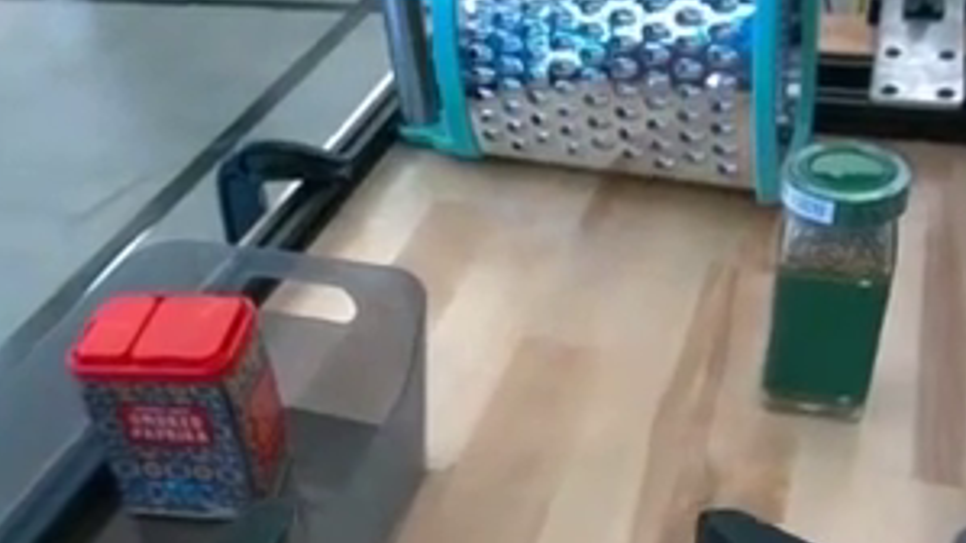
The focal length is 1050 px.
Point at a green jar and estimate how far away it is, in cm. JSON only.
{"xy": [838, 276], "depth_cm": 39.5}
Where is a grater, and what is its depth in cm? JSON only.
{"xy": [618, 14], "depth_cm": 52.8}
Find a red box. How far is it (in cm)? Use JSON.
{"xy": [172, 405], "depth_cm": 39.3}
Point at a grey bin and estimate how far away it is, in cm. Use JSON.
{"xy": [327, 357], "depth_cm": 45.8}
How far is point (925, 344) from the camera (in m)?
0.469
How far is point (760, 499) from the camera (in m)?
0.411
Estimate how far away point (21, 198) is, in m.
2.405
